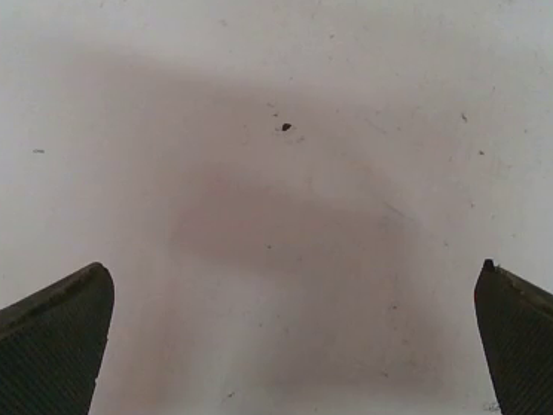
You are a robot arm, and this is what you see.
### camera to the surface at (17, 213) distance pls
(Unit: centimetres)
Estimated at 19.8cm.

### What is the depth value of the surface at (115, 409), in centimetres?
About 17.7cm.

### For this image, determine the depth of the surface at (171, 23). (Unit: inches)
About 8.6in from the camera.

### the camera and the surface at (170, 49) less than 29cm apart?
yep

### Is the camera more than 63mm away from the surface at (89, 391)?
yep

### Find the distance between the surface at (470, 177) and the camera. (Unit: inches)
It's 7.6in away.

